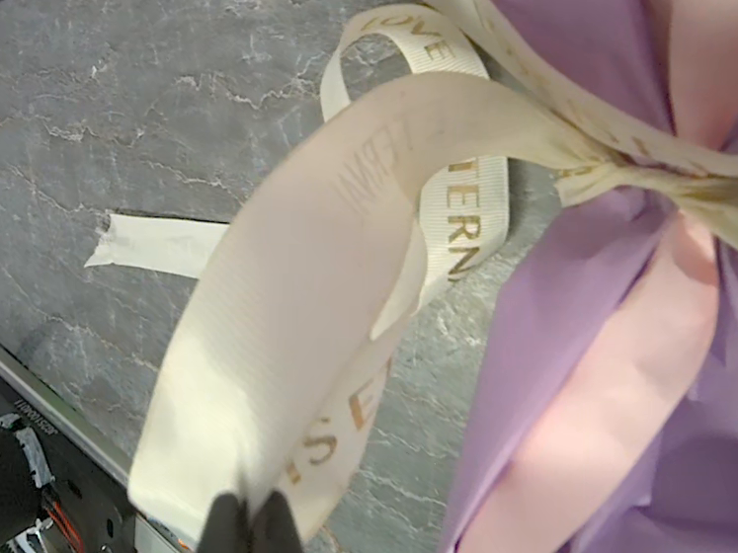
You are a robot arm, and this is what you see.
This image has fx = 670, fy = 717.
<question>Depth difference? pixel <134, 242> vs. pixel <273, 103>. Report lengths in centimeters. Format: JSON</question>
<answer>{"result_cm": 7.0}</answer>
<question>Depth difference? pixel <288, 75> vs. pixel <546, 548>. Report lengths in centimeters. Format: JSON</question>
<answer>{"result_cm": 9.4}</answer>
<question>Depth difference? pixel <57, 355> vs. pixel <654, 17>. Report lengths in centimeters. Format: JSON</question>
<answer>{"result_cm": 25.7}</answer>
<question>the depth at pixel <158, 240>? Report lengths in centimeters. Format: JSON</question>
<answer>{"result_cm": 30.7}</answer>
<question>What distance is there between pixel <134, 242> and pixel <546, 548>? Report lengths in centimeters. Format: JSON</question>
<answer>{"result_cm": 23.4}</answer>
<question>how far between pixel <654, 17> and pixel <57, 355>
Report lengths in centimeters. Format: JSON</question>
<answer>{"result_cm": 36.2}</answer>
